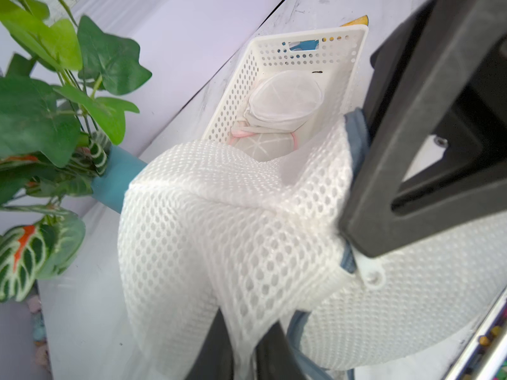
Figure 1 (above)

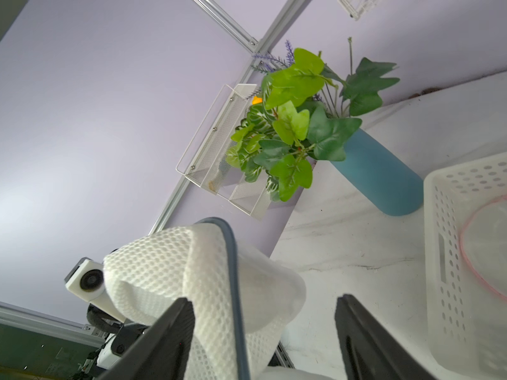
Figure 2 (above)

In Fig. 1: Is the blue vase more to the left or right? left
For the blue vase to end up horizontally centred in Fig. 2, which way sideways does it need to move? left
